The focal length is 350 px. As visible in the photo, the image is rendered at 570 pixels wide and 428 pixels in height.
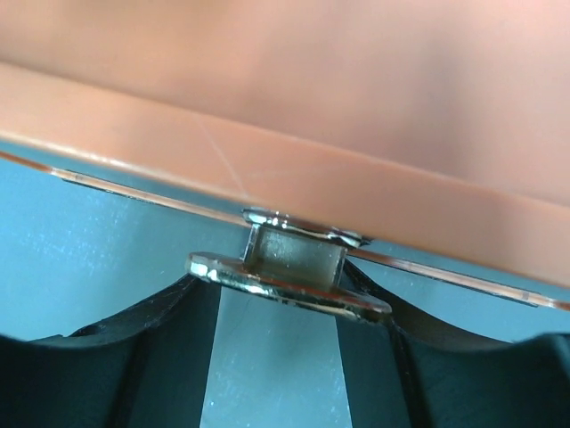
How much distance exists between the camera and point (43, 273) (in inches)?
7.20

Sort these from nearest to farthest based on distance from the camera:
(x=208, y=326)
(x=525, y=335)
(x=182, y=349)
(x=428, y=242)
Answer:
(x=428, y=242)
(x=182, y=349)
(x=208, y=326)
(x=525, y=335)

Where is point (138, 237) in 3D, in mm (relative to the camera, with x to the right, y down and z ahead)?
(-78, 11, 184)

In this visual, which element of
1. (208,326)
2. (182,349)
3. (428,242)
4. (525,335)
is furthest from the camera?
(525,335)

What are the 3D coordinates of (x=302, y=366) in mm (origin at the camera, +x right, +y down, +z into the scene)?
(9, 76, 177)

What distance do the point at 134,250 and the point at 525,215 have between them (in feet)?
0.567

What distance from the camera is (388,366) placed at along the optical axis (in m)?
0.072

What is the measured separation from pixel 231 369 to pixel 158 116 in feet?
0.477

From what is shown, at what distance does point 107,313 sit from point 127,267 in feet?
0.084

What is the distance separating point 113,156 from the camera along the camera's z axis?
0.224 feet

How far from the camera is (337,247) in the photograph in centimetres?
8.5

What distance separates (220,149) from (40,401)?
0.048 m

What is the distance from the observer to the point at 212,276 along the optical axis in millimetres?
77

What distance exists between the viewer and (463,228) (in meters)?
0.067

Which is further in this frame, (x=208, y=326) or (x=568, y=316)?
(x=568, y=316)

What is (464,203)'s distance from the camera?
0.221 feet

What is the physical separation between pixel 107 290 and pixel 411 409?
0.166 metres

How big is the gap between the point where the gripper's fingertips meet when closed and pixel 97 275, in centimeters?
10.1

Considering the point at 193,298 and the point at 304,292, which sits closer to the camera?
the point at 304,292

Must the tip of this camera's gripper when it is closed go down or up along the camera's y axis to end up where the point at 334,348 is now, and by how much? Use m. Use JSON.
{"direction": "down", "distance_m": 0.047}

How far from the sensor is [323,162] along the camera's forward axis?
0.069m

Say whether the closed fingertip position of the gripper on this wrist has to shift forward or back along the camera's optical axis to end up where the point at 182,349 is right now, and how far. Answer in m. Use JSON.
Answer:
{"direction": "back", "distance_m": 0.061}

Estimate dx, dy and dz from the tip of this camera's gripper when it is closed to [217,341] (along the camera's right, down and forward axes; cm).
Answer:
(-3.1, 4.4, 3.0)

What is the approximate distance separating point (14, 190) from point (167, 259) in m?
0.093

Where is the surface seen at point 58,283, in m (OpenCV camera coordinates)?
(-0.120, 0.035, 0.182)

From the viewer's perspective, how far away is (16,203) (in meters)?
0.187

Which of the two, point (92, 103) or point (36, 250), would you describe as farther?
point (36, 250)
